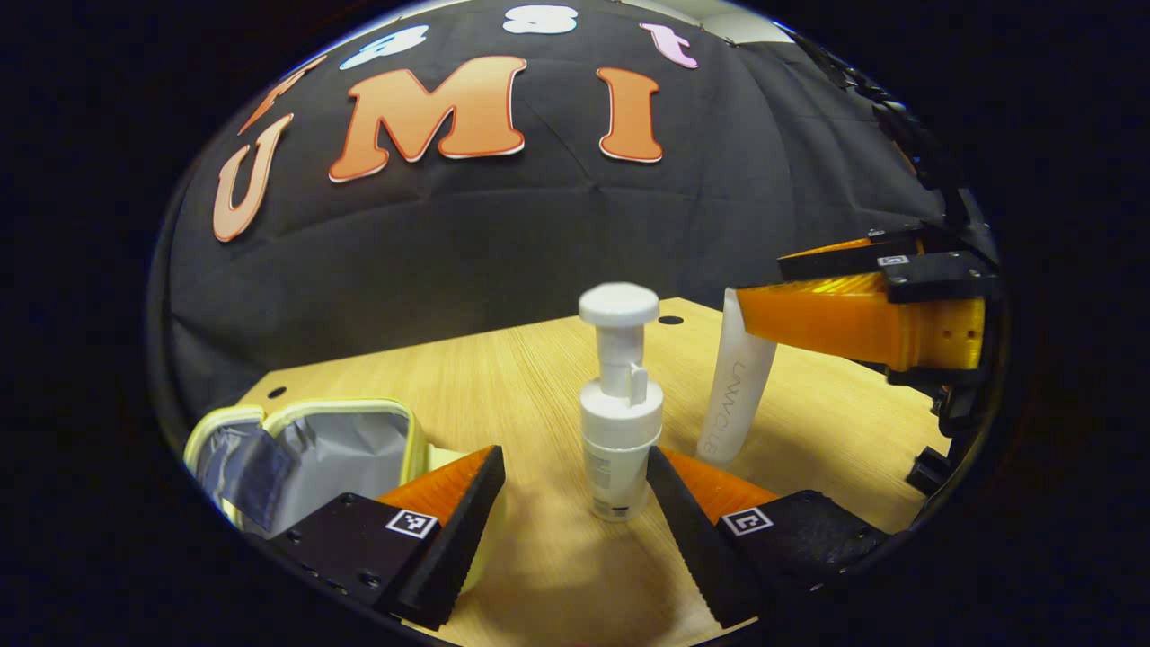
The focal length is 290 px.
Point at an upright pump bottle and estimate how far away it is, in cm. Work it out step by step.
Position in the image: (618, 404)
Opposite edges: (580, 402), (662, 401)
Size in pixels = sqrt((662 - 580)^2 + (402 - 401)^2) = 82 px
True size: about 3.9 cm
Distance from the camera = focal length * true size / size in pixels = 290 * 3.9 / 82 = 13.8 cm
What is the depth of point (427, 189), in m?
0.424
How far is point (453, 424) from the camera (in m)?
0.328
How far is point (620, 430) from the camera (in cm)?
12.5
